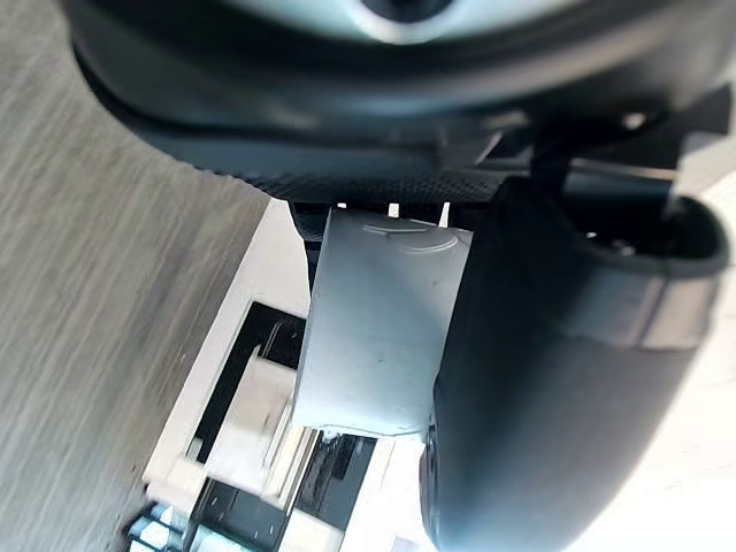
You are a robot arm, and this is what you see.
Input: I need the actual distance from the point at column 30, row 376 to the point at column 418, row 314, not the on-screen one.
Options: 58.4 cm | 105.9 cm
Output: 105.9 cm
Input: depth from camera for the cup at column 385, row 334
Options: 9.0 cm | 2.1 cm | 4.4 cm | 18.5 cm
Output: 9.0 cm
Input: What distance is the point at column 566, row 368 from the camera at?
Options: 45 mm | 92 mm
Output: 45 mm
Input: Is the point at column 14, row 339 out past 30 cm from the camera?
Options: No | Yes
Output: Yes
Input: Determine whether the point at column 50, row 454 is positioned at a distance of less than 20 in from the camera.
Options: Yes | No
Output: No
